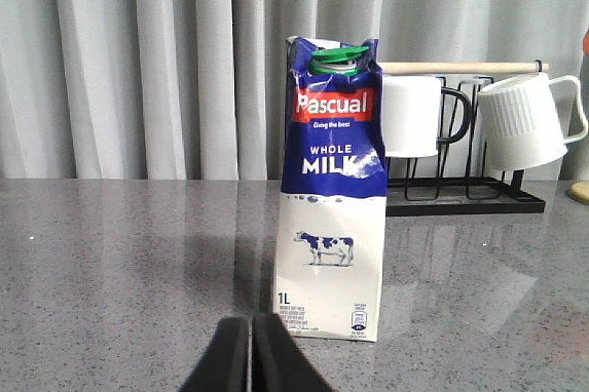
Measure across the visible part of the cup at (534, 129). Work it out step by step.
Actual size ≈ 10.6 cm
Edges: (526, 74), (540, 164)
Apparent size = √((540 - 526)² + (164 - 74)²) = 91 px
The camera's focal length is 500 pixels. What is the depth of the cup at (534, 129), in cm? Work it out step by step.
Depth = focal length × actual size / apparent size = 500 × 10.6 / 91 = 58.2 cm
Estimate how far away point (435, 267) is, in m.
0.47
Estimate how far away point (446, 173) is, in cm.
74.0
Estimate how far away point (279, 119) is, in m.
0.78
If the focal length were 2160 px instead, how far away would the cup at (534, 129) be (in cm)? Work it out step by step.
Depth = focal length × actual size / apparent size = 2160 × 10.6 / 91 = 251.6 cm
